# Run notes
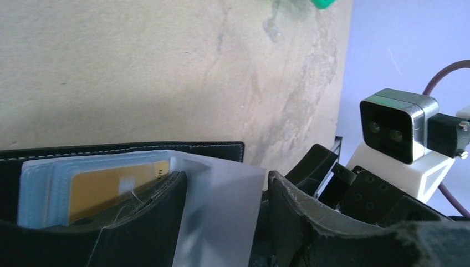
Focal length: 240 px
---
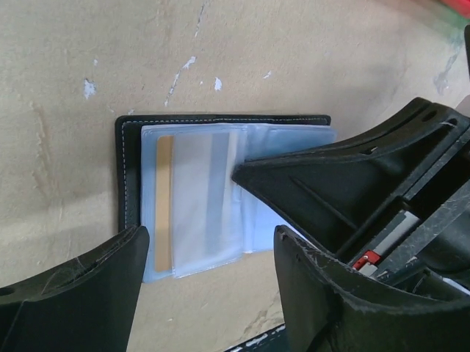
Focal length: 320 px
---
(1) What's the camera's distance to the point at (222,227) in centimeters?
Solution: Looks like 21.1 centimetres.
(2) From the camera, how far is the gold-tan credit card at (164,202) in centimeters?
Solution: Maybe 18.1 centimetres.
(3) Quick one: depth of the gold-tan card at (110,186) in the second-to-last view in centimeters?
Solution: 12.4 centimetres or so.
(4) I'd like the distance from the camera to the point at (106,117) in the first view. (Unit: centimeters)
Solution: The depth is 12.1 centimetres.
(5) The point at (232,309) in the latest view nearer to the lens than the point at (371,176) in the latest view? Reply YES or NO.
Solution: NO
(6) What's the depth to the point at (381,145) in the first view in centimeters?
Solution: Maybe 17.0 centimetres.
